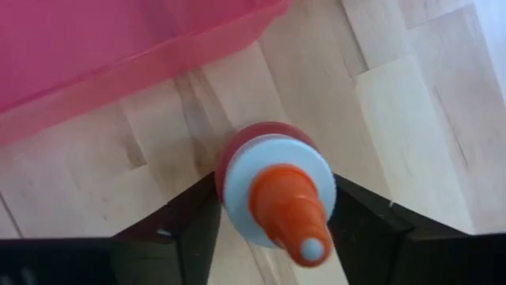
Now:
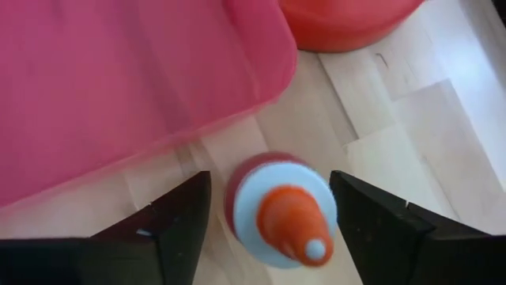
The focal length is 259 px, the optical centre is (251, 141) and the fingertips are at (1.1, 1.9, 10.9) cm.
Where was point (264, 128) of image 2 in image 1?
[271, 65]
